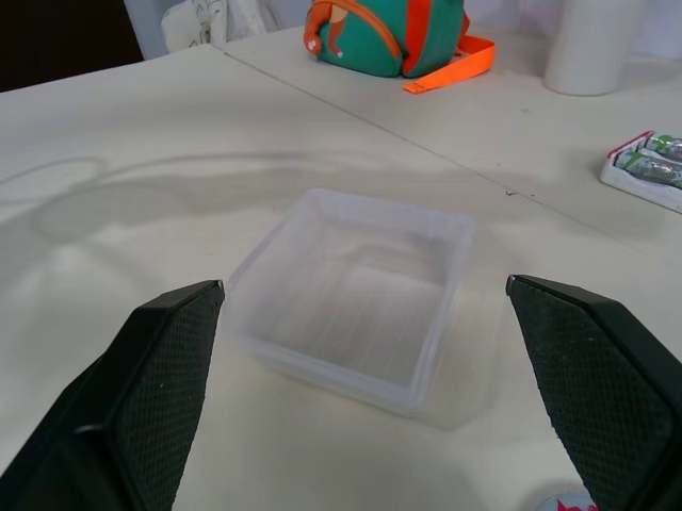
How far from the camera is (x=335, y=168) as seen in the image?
36.7 cm

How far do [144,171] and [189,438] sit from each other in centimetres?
35.8

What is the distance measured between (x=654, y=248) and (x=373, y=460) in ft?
0.751

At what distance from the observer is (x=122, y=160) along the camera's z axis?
0.404 meters

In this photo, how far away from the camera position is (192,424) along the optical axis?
80 millimetres

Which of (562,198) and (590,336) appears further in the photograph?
(562,198)

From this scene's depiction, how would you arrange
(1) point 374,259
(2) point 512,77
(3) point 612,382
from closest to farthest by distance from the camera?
1. (3) point 612,382
2. (1) point 374,259
3. (2) point 512,77

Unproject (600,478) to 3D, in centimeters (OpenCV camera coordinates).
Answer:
(4.4, 3.8, 6.8)

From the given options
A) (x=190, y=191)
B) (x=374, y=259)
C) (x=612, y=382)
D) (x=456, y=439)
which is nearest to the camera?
(x=612, y=382)

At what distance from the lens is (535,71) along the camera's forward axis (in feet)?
1.695

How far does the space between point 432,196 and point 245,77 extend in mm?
374

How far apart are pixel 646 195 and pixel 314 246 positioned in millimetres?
245

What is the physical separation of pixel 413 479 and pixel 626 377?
0.130 m

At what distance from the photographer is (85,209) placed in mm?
346

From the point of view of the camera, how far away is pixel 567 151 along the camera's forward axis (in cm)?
36.4

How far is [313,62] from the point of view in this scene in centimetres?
60.2

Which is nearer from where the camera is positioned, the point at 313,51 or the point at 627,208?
the point at 627,208

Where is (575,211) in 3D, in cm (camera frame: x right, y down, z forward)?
(17.6, -3.0, 30.1)

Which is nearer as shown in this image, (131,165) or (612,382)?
(612,382)

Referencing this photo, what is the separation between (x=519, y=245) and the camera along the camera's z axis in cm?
27.6

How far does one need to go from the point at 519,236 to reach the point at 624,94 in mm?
298

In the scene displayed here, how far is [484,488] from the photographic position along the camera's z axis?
0.165 metres

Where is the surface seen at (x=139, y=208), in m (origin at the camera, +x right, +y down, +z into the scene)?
(-0.159, -0.036, 0.341)
